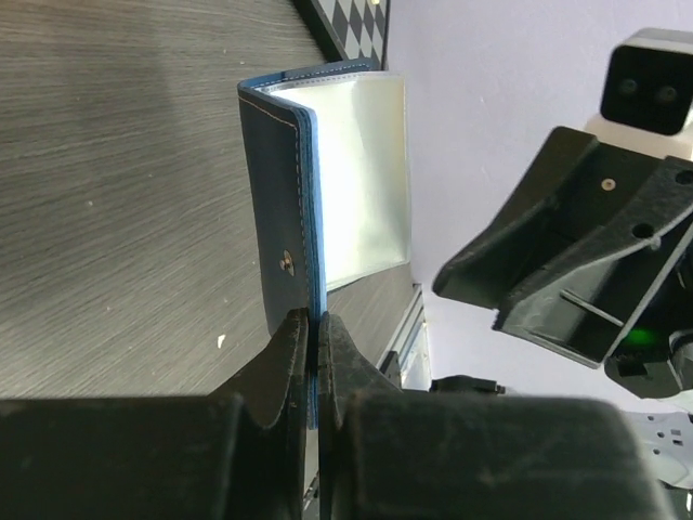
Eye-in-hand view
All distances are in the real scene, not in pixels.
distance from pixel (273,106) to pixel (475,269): 12 centimeters.
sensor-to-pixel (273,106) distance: 13 centimeters.
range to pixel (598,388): 81 centimeters.
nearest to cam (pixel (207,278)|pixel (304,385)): Pixel (304,385).
